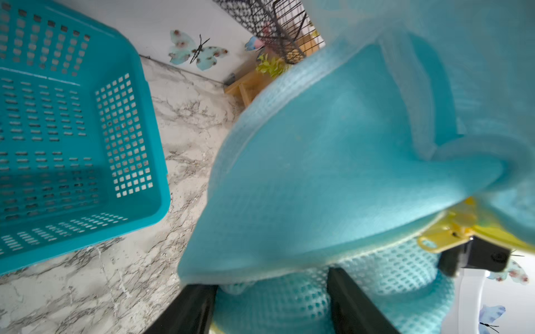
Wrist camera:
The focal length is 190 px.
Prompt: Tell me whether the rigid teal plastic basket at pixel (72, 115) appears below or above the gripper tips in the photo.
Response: above

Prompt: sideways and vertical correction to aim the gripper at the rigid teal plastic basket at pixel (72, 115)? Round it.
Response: 0.30 m left, then 0.03 m up

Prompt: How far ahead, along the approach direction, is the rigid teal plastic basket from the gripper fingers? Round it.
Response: 0.23 m

